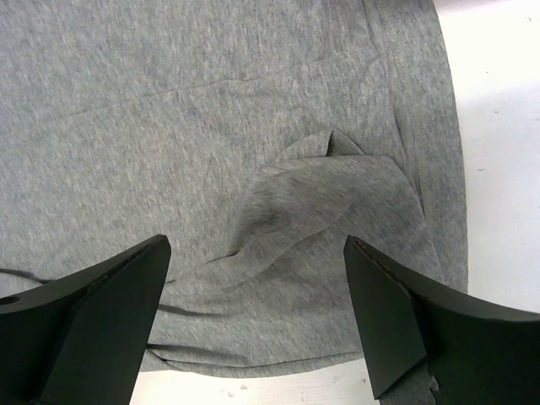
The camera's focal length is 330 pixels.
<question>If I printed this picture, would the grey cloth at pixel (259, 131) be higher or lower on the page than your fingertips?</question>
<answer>higher</answer>
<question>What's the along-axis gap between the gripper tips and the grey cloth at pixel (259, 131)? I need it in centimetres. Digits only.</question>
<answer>8.6</answer>
